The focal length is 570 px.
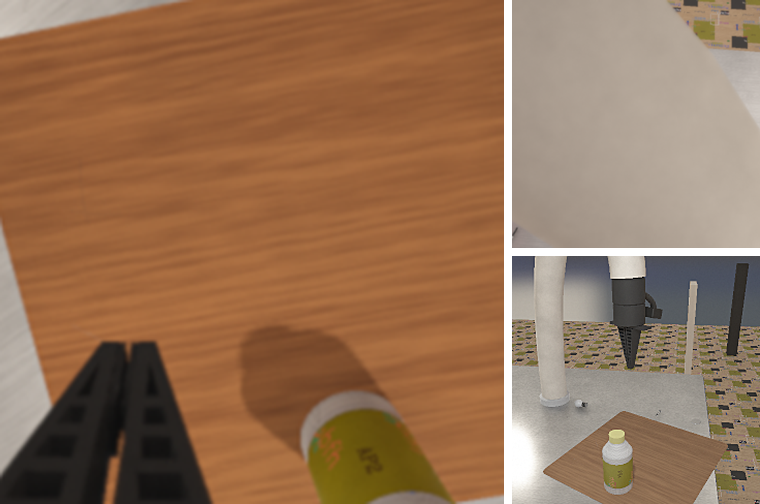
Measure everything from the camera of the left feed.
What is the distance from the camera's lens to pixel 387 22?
0.899ft

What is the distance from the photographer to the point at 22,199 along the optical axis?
0.277 meters

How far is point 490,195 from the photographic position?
0.315 meters

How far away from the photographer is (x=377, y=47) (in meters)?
0.278

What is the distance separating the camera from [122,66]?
0.857 ft

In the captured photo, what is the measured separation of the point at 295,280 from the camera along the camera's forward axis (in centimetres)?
31.7
